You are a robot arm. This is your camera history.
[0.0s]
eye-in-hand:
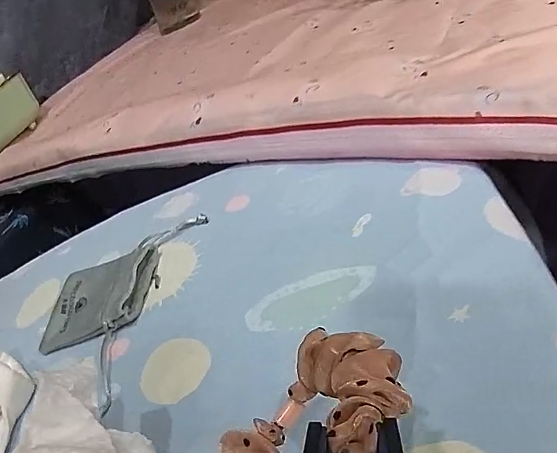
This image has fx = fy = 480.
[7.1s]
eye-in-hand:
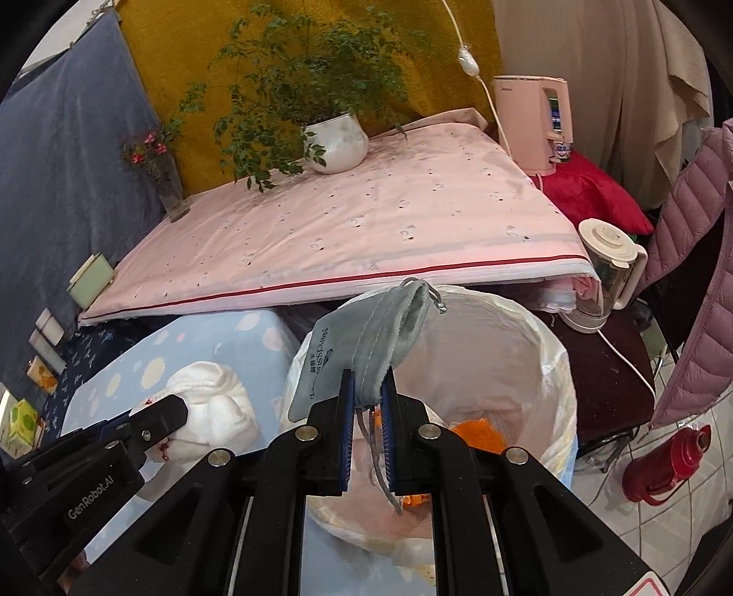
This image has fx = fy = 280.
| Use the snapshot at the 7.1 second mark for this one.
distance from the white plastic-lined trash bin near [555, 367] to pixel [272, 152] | 66.6 cm |
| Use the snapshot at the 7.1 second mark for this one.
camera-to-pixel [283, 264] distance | 36.9 cm |
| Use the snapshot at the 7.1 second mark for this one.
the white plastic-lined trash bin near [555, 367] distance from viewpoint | 19.3 cm |
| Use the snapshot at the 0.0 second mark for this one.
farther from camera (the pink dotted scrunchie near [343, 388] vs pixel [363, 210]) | pixel [363, 210] |
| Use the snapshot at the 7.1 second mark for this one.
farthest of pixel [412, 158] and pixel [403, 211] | pixel [412, 158] |
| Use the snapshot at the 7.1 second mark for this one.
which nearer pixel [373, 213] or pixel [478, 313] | pixel [478, 313] |
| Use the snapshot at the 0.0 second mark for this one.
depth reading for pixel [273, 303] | 26.5 cm |
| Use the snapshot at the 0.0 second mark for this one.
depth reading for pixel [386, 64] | 37.9 cm |
